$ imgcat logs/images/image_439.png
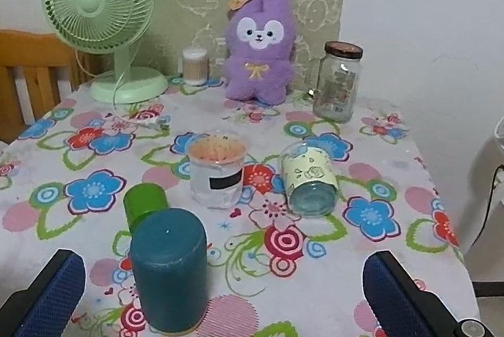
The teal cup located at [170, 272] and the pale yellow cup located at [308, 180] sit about twenty-two centimetres from each other.
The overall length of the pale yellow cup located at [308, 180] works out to nine centimetres.
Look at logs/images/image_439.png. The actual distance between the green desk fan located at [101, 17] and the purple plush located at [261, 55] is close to thirty-one centimetres.
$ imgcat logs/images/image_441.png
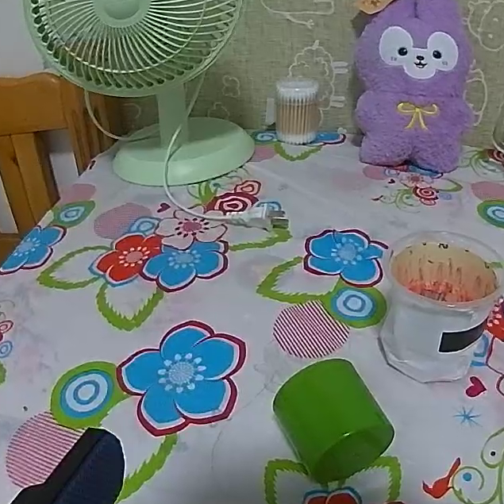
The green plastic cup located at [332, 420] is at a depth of twenty-four centimetres.
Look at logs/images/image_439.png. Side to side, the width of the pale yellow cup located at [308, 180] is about six centimetres.
